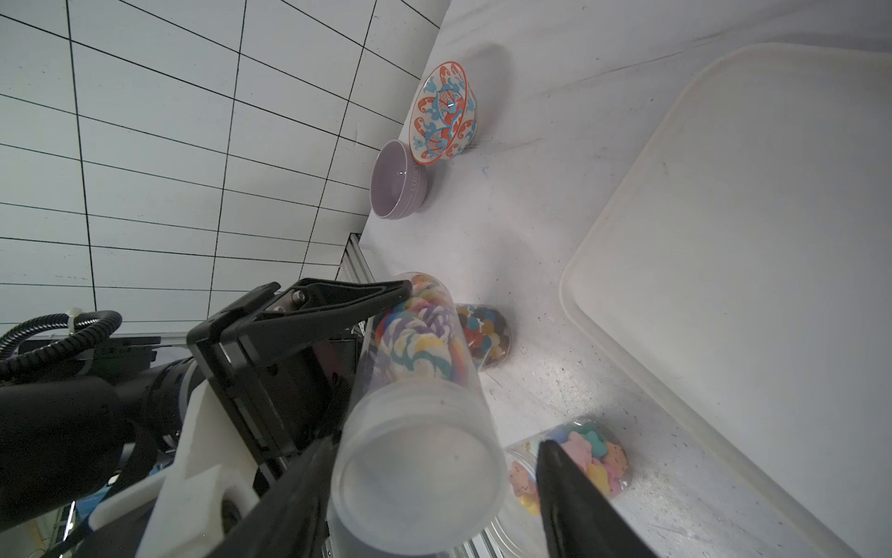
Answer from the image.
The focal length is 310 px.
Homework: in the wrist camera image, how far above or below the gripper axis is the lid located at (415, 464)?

0.003 meters down

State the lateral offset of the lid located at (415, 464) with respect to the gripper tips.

0.006 meters to the left

